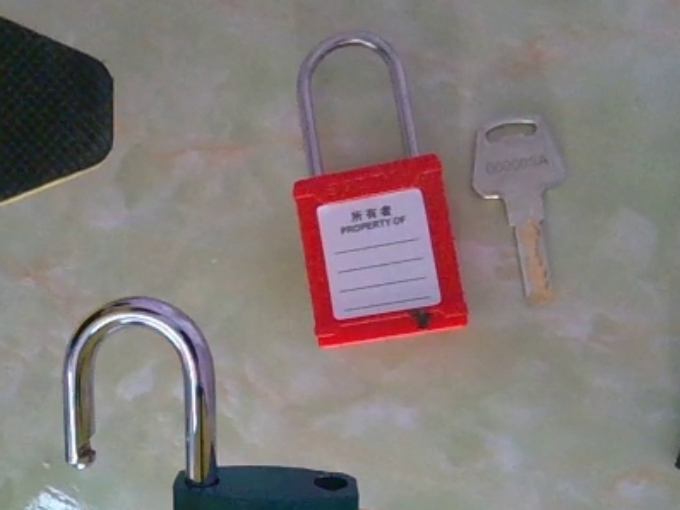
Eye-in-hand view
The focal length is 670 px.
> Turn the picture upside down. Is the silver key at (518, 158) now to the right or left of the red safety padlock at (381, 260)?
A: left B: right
A: left
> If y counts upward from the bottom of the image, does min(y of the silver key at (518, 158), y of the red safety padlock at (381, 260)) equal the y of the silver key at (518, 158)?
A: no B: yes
A: no
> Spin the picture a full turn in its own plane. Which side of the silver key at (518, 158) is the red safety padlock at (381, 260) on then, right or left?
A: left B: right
A: left
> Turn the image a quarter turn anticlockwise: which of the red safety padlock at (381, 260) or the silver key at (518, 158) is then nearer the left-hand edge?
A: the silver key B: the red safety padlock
A: the silver key
